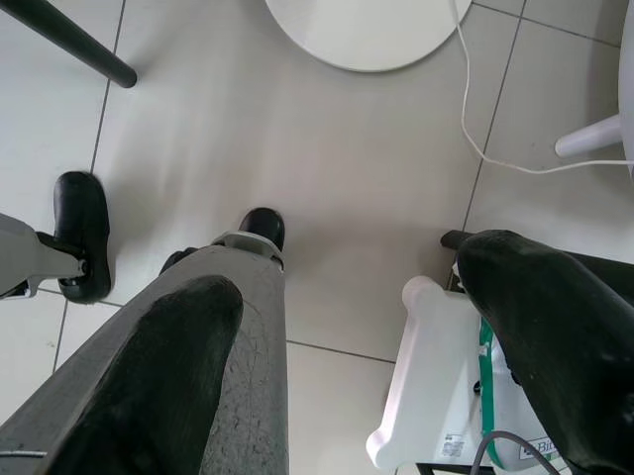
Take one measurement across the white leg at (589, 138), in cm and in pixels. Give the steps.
Real size ≈ 3.1 cm
Endpoints: (585, 127), (593, 150)
Size in the image = √((593 - 585)² + (150 - 127)²) = 24 px
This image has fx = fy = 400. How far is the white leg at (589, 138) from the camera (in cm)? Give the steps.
Depth = focal length · real size / size in the image = 400 · 3.1 / 24 = 51.7 cm
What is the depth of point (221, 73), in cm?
58.7
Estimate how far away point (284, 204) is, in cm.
60.8
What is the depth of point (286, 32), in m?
0.57
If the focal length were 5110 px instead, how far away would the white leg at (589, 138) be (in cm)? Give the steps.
Depth = focal length · real size / size in the image = 5110 · 3.1 / 24 = 660.0 cm
